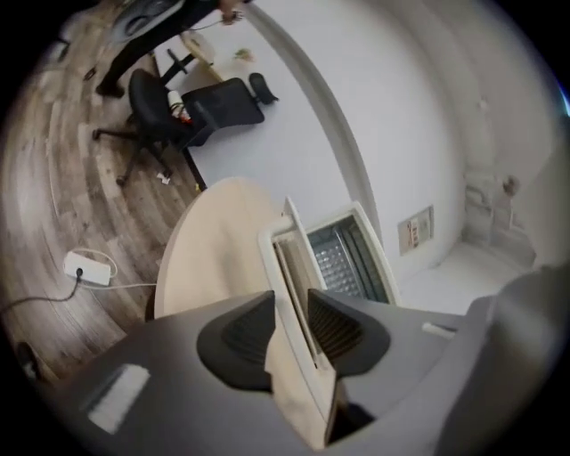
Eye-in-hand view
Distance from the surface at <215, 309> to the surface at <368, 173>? Approximately 124.5 cm.
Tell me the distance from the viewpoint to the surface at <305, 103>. Approximately 88.7 cm.
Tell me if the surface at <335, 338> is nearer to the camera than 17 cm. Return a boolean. True
